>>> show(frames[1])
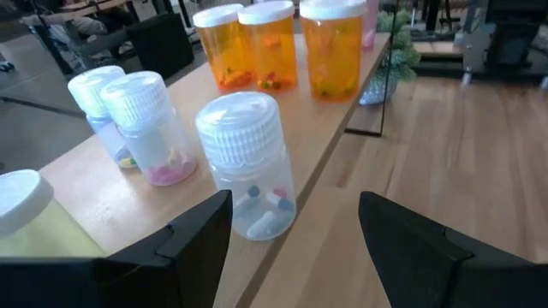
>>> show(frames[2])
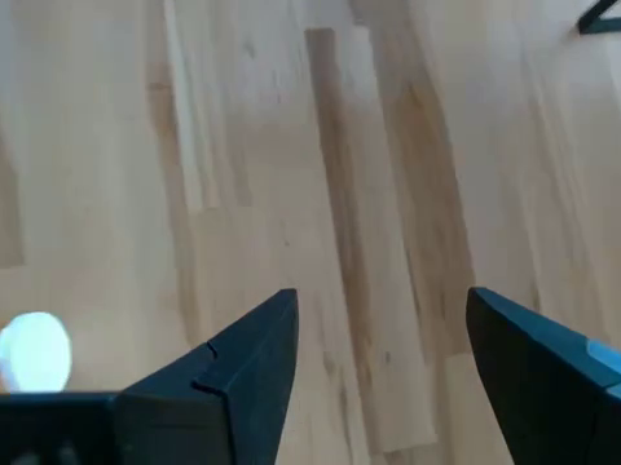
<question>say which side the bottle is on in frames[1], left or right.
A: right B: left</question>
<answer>B</answer>
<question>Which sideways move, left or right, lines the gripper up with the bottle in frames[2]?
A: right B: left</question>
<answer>B</answer>
